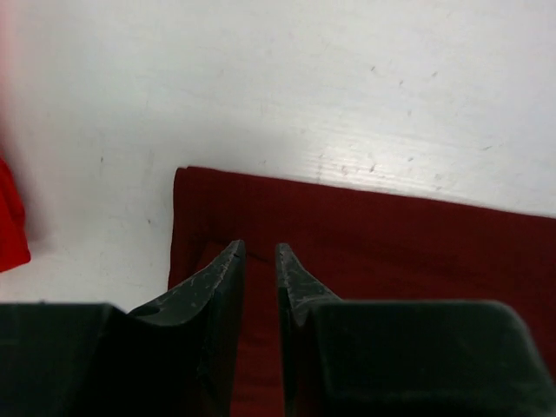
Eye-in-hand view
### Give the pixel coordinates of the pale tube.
I can't answer that: there isn't a pale tube in the photo.

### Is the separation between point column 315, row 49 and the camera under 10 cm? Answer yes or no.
no

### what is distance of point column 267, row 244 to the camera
21.8 cm

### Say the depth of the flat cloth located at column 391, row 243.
21.3 cm

